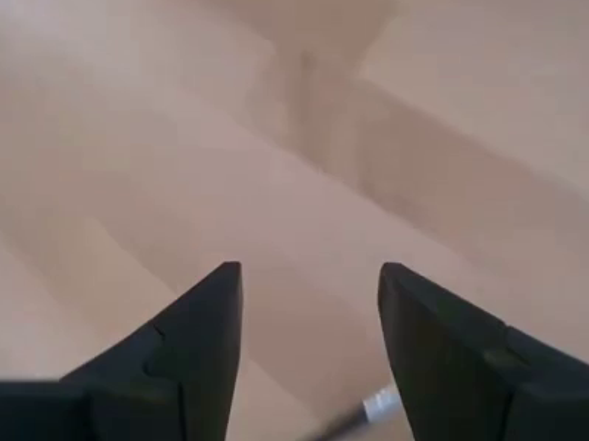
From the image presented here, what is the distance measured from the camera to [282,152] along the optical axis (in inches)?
9.41

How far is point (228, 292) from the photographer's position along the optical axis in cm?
8.6

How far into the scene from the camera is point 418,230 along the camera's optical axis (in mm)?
210

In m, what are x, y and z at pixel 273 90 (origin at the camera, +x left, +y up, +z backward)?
(0.011, 0.068, -0.247)

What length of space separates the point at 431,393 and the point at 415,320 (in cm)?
1.2

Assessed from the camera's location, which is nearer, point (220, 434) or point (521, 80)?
point (220, 434)

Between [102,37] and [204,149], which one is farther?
[102,37]

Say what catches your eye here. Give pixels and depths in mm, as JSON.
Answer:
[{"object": "makeup brush", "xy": [368, 410], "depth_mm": 204}]

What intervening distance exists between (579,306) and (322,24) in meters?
0.173

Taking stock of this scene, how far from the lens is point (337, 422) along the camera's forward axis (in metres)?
0.207

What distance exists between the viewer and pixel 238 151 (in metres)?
0.248

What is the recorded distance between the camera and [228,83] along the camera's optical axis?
0.257m

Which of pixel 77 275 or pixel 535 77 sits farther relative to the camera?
pixel 77 275

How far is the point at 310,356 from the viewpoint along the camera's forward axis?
216mm

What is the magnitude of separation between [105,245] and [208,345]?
0.219 meters

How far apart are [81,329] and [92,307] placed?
0.014 metres

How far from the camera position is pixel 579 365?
6.6cm

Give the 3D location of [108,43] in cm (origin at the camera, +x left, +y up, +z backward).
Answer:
(11.8, 11.3, -29.4)
